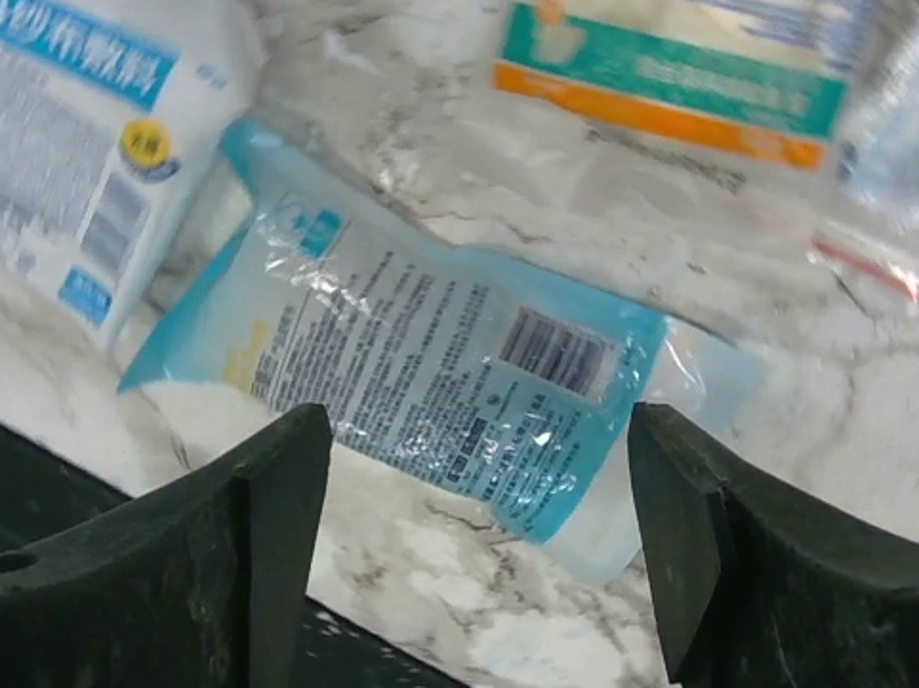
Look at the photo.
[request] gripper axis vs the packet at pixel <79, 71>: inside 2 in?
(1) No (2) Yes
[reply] (1) No
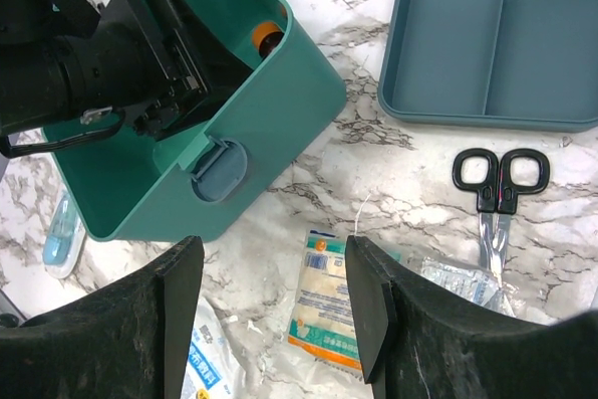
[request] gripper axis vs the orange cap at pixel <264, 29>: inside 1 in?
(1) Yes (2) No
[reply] (2) No
